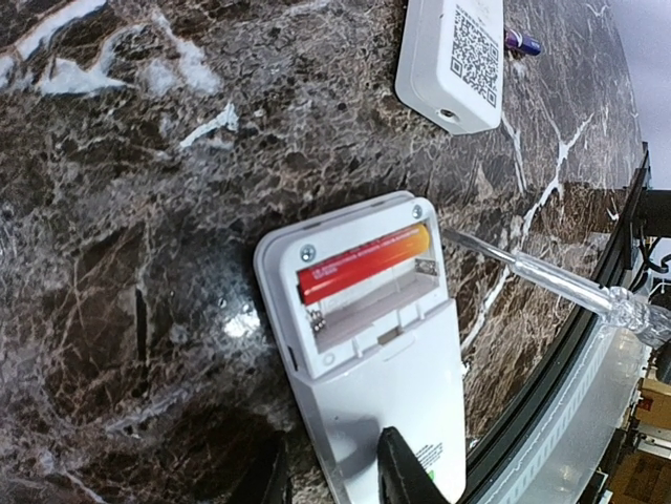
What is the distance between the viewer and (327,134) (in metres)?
0.10

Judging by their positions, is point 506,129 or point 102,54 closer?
point 102,54

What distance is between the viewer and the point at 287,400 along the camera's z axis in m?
0.10

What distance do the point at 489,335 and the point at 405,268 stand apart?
79 mm

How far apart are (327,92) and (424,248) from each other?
0.05 metres

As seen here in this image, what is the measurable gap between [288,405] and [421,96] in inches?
3.89

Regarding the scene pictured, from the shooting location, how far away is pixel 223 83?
3.11 inches

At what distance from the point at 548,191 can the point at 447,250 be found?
101mm

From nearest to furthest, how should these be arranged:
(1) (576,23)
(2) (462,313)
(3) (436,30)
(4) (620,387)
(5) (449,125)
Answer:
(3) (436,30), (5) (449,125), (2) (462,313), (1) (576,23), (4) (620,387)

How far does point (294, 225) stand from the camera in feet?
0.29

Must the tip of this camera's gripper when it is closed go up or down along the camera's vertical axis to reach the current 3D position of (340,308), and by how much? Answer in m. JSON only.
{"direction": "up", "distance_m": 0.040}

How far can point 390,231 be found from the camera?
0.09m

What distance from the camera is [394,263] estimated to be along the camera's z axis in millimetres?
95

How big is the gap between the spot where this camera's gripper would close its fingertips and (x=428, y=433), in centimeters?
3.4

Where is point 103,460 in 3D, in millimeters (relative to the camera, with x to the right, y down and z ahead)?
(-57, 53, 69)

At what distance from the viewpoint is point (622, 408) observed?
1.627 ft

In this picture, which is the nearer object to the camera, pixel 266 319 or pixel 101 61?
pixel 101 61

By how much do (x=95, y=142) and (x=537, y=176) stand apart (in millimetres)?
192

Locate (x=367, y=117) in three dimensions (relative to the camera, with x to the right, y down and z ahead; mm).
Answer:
(12, -41, 103)

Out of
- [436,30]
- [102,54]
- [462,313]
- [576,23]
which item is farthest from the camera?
[576,23]

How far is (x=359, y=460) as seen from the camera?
9.2 centimetres

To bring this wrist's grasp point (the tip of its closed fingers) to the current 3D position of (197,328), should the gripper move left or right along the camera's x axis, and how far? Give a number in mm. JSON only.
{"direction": "left", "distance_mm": 33}

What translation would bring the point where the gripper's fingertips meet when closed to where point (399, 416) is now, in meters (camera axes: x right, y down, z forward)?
(0.019, -0.006, 0.005)

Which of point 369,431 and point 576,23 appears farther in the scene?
point 576,23

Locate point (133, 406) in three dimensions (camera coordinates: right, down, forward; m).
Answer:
(-0.047, 0.037, 0.074)

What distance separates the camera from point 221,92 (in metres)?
0.08

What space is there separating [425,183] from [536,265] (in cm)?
4.7
